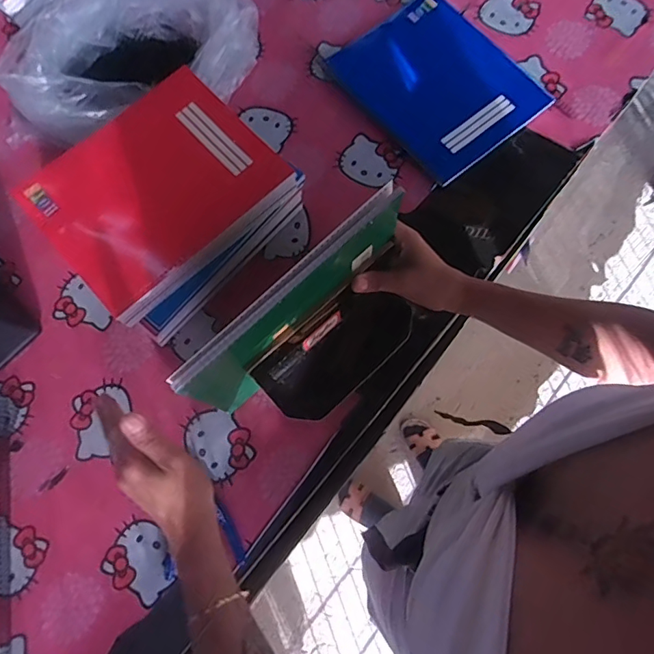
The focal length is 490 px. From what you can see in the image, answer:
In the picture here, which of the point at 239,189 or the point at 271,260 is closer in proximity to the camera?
the point at 239,189

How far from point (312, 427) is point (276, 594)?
99.7 centimetres

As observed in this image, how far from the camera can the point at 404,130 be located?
0.66 meters

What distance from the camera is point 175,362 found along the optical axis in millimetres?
596

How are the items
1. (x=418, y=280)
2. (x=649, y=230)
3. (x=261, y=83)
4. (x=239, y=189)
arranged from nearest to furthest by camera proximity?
(x=418, y=280) → (x=239, y=189) → (x=261, y=83) → (x=649, y=230)

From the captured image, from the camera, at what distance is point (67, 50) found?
626mm

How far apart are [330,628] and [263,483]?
1000mm

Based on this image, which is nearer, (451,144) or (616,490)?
(616,490)

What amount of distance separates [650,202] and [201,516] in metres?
1.89

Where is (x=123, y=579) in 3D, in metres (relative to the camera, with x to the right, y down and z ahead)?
(-0.219, 0.272, 0.528)

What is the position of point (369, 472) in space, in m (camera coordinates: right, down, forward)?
(0.123, 0.420, 1.419)

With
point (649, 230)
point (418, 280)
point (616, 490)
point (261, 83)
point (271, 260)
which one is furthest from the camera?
point (649, 230)

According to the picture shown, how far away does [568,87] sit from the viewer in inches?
27.39

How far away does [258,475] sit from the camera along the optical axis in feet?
1.83

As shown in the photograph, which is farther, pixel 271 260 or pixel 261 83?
pixel 261 83

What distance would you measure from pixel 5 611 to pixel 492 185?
75.9 cm

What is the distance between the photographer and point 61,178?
555 mm

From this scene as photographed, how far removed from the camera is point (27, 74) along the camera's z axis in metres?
0.59

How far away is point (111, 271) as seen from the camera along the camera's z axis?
1.699ft

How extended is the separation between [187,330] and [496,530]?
1.406 ft

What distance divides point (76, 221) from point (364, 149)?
0.38 meters

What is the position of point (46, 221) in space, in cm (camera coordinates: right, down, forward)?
(-30.7, -11.6, 53.7)

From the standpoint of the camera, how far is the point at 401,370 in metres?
0.60
